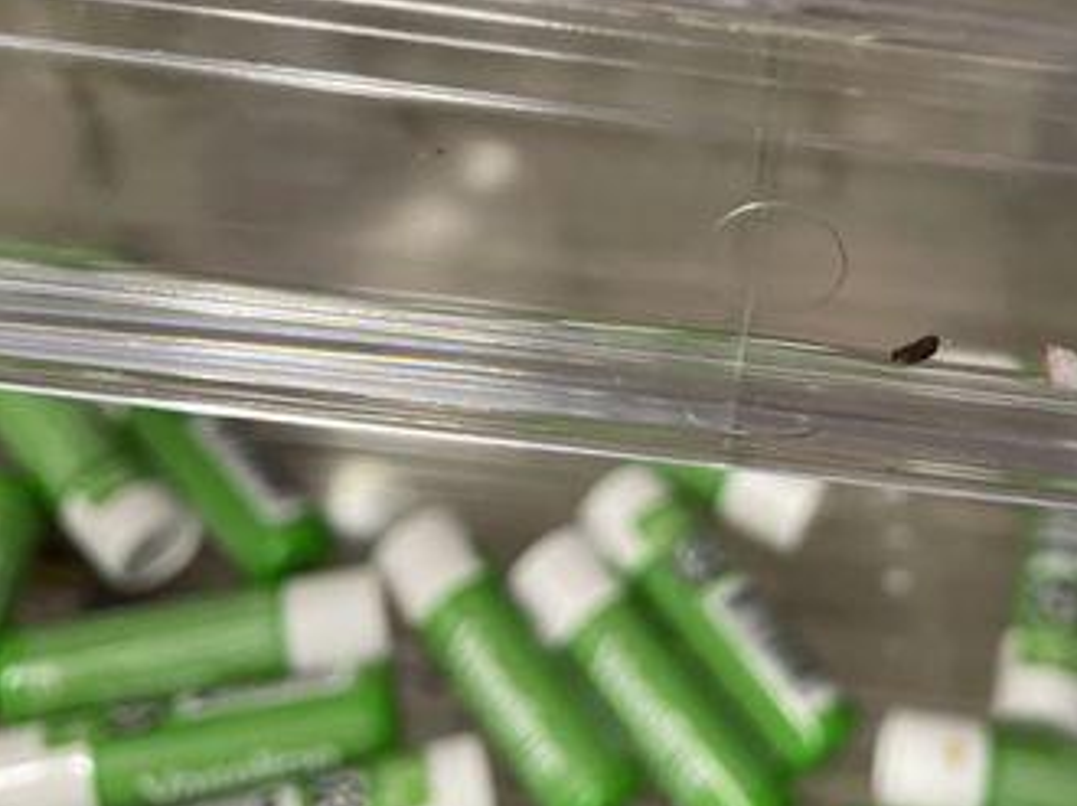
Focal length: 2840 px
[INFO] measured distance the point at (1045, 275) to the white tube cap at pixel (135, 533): 5.9 in
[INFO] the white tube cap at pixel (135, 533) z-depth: 17.2 in
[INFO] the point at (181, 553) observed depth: 17.6 in
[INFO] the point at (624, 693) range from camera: 16.8 in
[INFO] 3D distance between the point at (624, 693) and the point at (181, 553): 3.0 in
